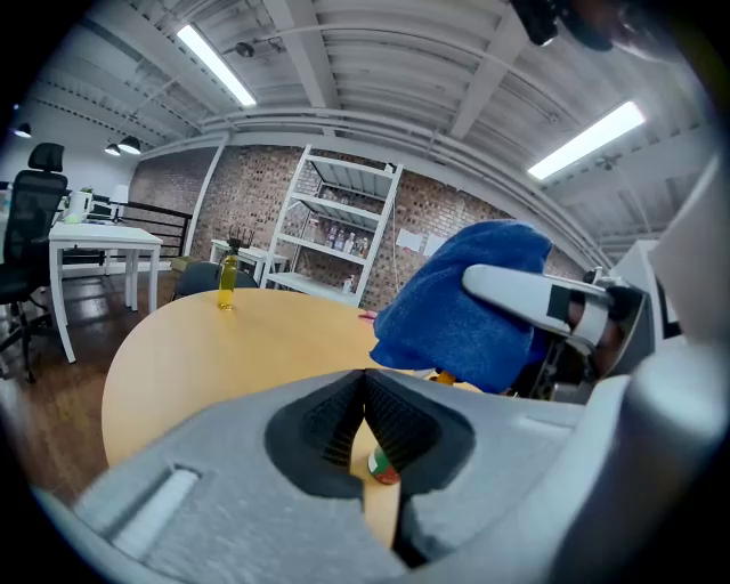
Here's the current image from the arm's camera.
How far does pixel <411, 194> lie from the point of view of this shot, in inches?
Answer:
I'd say 79.4 in.
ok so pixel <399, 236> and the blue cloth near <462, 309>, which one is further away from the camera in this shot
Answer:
Pixel <399, 236> sits farther back.
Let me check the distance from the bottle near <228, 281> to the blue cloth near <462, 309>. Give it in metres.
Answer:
They're about 0.534 m apart.
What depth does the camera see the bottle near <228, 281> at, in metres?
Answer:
Approximately 0.405 m.
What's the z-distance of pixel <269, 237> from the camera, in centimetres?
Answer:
220.5 cm.
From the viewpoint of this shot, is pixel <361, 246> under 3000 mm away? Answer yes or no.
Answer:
yes
